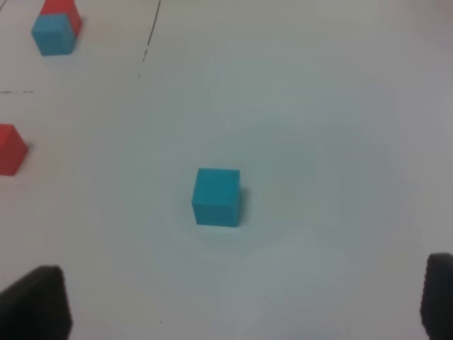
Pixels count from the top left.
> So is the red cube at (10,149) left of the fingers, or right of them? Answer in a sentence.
To center on the red cube at (10,149), the arm must translate left.
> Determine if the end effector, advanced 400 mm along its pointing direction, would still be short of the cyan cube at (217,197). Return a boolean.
False
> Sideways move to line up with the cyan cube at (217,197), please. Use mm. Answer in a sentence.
The side offset from the fingertips to the cyan cube at (217,197) works out to 4 mm to the left.
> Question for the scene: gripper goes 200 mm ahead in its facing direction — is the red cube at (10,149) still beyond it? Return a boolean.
True
